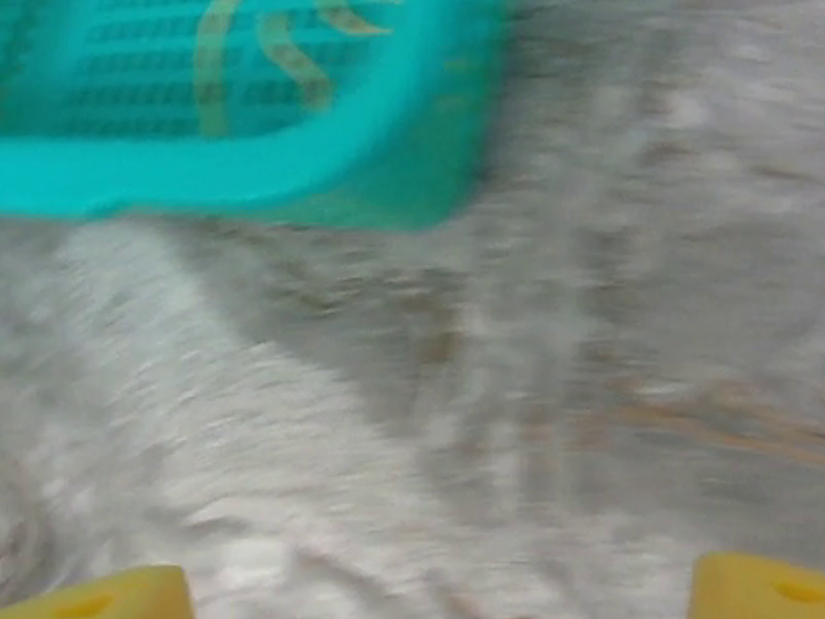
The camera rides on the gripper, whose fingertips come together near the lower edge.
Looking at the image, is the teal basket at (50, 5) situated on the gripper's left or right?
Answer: left
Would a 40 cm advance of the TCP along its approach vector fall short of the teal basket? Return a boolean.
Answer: false
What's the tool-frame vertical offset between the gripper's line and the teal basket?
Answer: up by 3.9 cm
